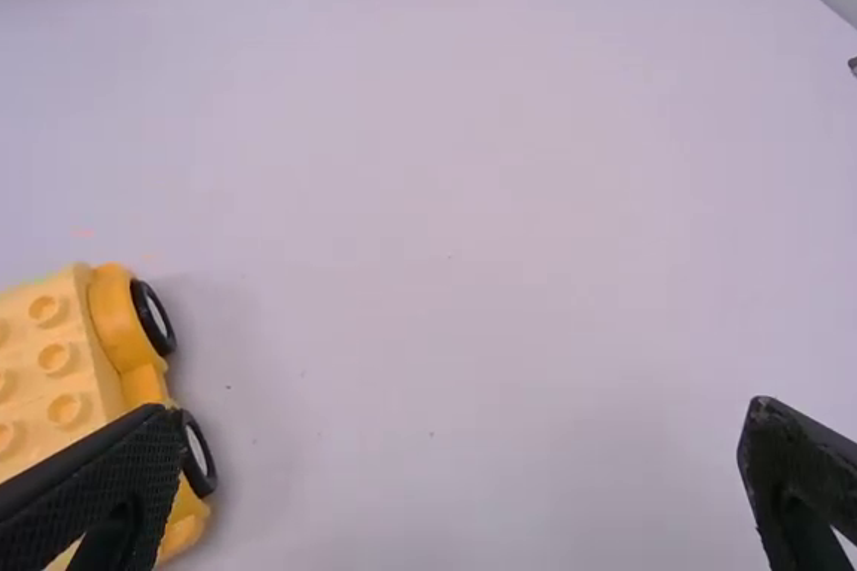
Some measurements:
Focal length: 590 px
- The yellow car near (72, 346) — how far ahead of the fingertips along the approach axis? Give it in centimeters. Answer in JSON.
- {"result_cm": 5.5}
